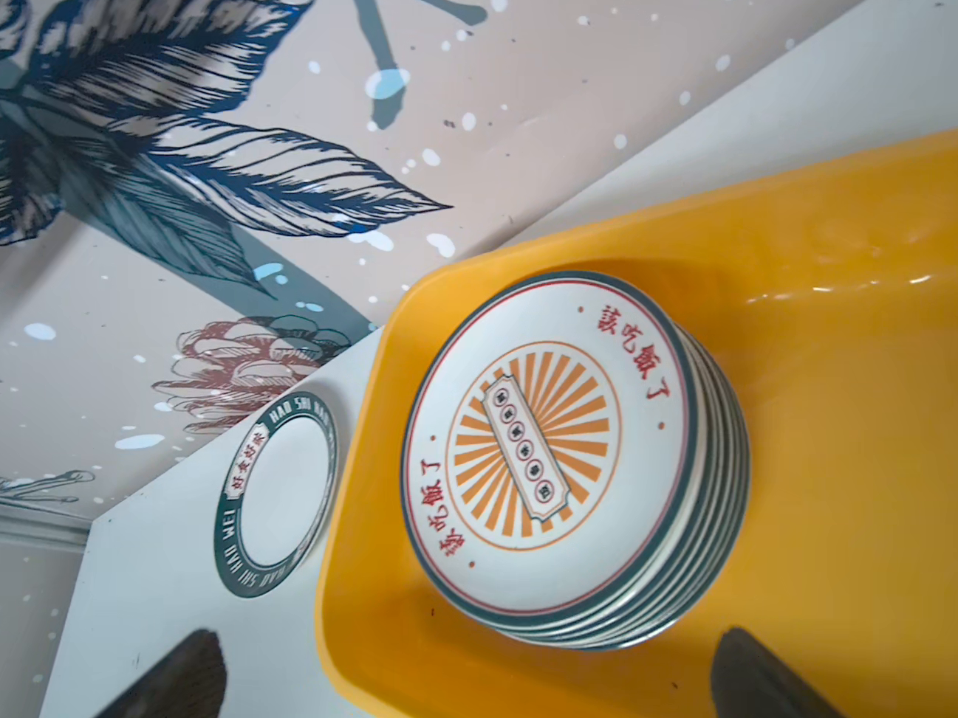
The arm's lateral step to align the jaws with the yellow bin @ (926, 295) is 8.4 in right.
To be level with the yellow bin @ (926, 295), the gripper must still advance 6.1 in.
